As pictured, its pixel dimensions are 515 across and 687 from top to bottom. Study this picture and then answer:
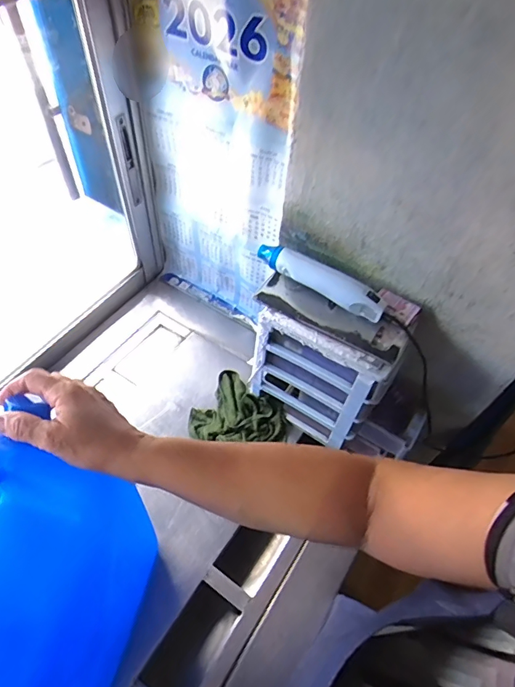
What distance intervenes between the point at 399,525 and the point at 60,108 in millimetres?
1292

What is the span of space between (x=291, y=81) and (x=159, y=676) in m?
0.864

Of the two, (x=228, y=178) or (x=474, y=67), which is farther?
(x=228, y=178)

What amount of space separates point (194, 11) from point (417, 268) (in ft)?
1.645

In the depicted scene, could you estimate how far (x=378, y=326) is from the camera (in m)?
0.689

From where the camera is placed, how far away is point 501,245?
22.89 inches

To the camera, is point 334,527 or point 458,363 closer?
point 334,527

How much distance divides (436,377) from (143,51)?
0.773 meters

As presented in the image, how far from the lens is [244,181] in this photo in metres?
0.776

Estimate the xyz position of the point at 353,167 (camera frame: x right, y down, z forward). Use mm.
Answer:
(134, -245, 610)

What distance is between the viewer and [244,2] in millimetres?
574

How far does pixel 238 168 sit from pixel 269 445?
55.8 centimetres

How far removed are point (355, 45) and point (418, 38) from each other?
0.236ft

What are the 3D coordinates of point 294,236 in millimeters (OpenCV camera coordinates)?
(63, -184, 754)

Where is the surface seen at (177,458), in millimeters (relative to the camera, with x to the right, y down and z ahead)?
(-67, 95, 359)

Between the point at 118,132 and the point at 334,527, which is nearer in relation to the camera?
the point at 334,527

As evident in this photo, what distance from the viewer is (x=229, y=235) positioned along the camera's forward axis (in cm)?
90.2

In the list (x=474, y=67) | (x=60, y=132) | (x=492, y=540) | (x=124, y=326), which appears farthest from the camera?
(x=60, y=132)

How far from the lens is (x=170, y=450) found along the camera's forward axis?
1.186 ft

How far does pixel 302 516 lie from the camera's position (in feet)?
1.171

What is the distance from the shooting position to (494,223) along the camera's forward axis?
0.567 metres

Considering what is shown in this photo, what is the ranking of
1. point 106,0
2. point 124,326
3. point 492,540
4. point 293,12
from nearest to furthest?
point 492,540 → point 293,12 → point 106,0 → point 124,326

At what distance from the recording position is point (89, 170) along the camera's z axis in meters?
1.282
